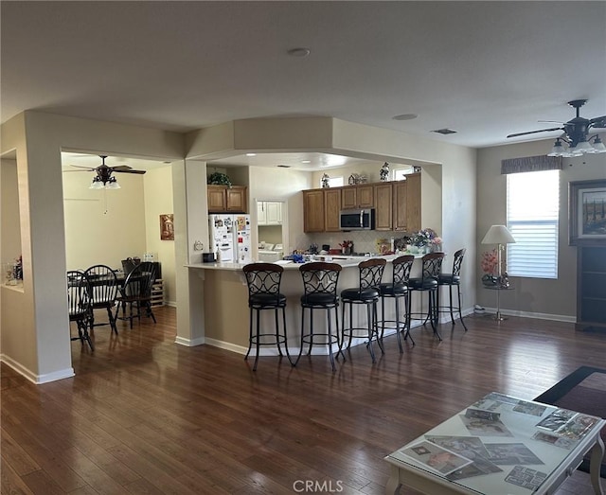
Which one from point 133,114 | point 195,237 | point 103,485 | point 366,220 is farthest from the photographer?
point 366,220

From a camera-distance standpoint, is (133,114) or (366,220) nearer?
(133,114)

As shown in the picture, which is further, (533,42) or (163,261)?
(163,261)

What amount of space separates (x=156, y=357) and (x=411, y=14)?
440 cm

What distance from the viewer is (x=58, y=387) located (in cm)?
434

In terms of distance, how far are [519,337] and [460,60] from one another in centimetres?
388

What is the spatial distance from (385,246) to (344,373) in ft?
13.6

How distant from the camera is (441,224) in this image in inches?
262

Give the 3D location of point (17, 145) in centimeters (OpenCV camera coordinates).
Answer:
(-284, -102, 456)

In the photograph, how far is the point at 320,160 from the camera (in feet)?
25.9

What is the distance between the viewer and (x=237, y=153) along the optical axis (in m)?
5.22

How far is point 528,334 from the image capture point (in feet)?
19.4

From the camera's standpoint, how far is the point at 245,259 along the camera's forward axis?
27.8ft

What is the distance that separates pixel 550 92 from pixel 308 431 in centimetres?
363

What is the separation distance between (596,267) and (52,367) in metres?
6.66

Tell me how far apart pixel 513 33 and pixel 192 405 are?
3.57 metres

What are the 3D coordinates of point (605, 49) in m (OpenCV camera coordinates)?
(2.07, -1.35, 3.12)

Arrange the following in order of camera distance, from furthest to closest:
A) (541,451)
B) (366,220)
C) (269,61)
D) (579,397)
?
(366,220), (579,397), (269,61), (541,451)

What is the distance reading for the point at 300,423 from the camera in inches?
133

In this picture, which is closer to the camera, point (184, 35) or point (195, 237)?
point (184, 35)

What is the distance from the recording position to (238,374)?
15.0 feet

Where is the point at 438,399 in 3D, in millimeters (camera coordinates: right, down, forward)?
(1125, 1262, 3789)

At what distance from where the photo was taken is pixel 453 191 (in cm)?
686
